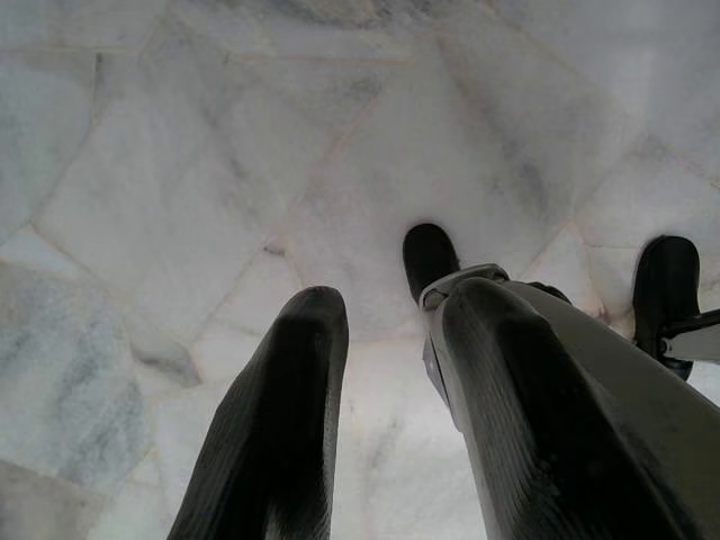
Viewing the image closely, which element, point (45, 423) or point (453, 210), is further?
point (45, 423)

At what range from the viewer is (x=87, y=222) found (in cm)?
68.4

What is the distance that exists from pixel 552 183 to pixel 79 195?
686 millimetres

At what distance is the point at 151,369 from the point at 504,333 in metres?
0.726

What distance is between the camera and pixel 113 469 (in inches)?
28.23

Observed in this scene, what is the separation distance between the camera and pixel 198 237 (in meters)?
0.667

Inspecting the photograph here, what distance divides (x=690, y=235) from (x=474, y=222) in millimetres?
283

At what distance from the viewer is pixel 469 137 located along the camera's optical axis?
617mm

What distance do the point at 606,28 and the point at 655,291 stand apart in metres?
0.351

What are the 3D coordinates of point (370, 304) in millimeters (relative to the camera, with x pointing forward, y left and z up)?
(647, -8, -49)

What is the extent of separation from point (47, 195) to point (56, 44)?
0.220 metres

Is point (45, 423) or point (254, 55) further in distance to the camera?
point (45, 423)

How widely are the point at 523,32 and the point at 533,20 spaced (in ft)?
0.063

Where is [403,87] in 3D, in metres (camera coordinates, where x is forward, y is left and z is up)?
(0.618, -0.051, 0.248)

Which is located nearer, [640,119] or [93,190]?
[640,119]

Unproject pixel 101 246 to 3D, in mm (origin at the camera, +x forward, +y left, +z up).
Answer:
(686, 398, 35)

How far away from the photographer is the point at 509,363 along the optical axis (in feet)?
0.224

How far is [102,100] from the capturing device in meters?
0.663

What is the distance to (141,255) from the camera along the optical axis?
68.0 cm

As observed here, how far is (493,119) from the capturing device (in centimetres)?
61.3

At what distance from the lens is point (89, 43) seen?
0.658m
